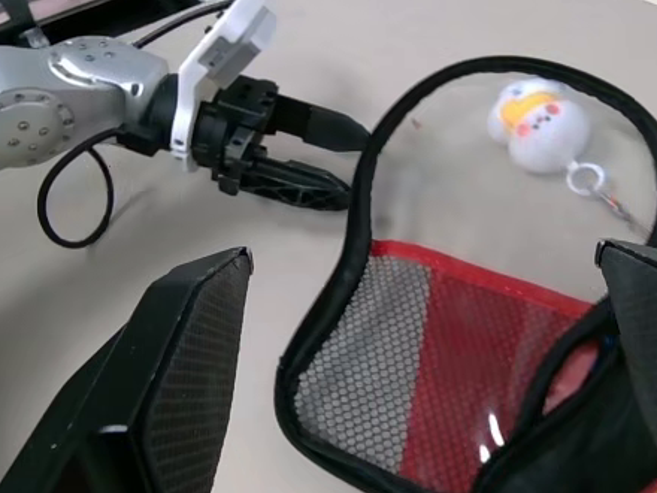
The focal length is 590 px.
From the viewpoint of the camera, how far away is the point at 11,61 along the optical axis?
337 millimetres

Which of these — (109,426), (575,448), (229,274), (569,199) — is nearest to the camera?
(109,426)

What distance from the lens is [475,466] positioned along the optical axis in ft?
0.811

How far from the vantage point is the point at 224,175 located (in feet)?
1.199

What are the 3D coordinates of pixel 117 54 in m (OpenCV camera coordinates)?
(-0.131, -0.119, 0.366)

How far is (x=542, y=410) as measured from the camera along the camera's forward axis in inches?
9.84

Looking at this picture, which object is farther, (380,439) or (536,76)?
(536,76)

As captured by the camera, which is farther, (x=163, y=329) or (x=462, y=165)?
(x=462, y=165)

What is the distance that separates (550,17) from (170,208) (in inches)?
13.90

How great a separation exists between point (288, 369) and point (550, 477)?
5.04 inches

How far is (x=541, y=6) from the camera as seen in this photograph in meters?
0.501

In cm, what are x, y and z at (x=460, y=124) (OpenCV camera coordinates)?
(9.4, -8.6, 40.9)

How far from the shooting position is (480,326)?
28.6 cm

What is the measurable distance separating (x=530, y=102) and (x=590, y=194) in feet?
0.228

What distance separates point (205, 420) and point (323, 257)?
27.7 cm

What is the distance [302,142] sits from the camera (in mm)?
427

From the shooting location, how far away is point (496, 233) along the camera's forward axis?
335 mm

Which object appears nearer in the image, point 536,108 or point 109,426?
point 109,426

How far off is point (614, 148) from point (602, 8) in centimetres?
19.9

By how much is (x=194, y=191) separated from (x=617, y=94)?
0.295 meters

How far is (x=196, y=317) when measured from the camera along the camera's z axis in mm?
78

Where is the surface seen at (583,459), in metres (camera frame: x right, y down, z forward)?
(0.103, 0.086, 0.234)

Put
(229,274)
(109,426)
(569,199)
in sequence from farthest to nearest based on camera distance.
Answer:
(569,199) → (229,274) → (109,426)
